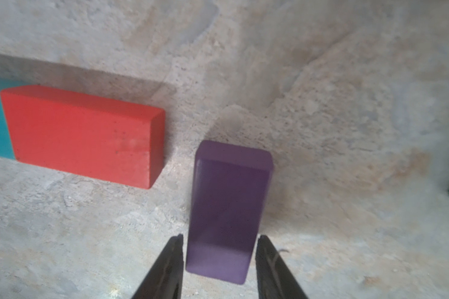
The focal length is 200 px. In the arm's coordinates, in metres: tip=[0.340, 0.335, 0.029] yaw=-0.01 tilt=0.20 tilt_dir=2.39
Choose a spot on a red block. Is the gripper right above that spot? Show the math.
Red block: pixel (84, 135)
Going straight down, the gripper lands at: (220, 242)
Gap right in the image ≈ -0.053 m
Gap up in the image ≈ 0.050 m
Image right, in the arm's axes = (cos(yaw), sin(yaw)) = (cos(-0.01), sin(-0.01)) = (1.000, -0.010)
Image up, in the arm's axes = (-sin(yaw), cos(yaw)) = (0.010, 1.000)
Move = gap right · image right + gap up · image up = -0.053 · (1.000, -0.010) + 0.050 · (0.010, 1.000) = (-0.052, 0.051) m
Target = tip + move = (0.340, 0.335) + (-0.052, 0.051) = (0.288, 0.386) m
Length of the move = √((-0.052)² + 0.051²) = 0.073 m
Lined up (within 0.02 m)? 0.073 ≥ 0.02, so no
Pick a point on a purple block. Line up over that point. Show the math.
Purple block: pixel (218, 262)
Going straight down, the gripper lands at: (220, 242)
Gap right in the image ≈ -0.001 m
Gap up in the image ≈ -0.006 m
Image right, in the arm's axes = (cos(yaw), sin(yaw)) = (cos(-0.01), sin(-0.01)) = (1.000, -0.010)
Image up, in the arm's axes = (-sin(yaw), cos(yaw)) = (0.010, 1.000)
Move = gap right · image right + gap up · image up = -0.001 · (1.000, -0.010) + (-0.006) · (0.010, 1.000) = (-0.001, -0.006) m
Target = tip + move = (0.340, 0.335) + (-0.001, -0.006) = (0.339, 0.329) m
Length of the move = √((-0.001)² + (-0.006)²) = 0.006 m
Lined up already (within 0.02 m)? 0.006 < 0.02, so yes
